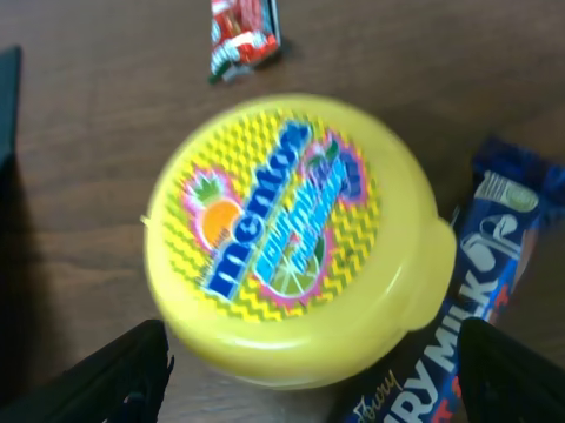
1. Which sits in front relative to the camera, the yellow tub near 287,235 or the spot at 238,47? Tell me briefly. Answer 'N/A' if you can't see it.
Should be the yellow tub near 287,235.
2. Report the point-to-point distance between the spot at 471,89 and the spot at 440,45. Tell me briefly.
About 0.029 meters apart.
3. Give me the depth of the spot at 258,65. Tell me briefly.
The camera is 0.198 meters from the spot at 258,65.
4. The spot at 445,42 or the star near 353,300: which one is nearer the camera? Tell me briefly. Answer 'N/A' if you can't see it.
N/A
